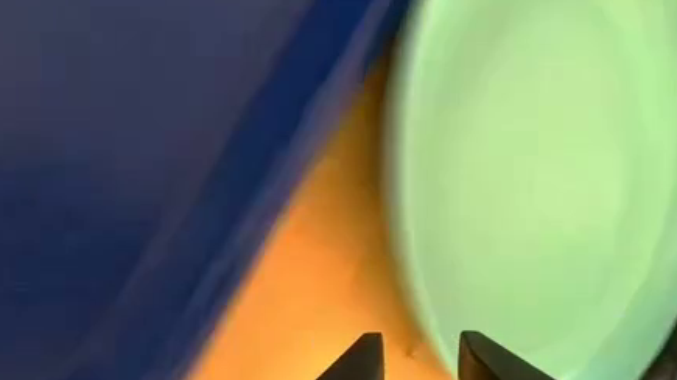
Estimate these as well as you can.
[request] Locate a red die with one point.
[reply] No red die in view
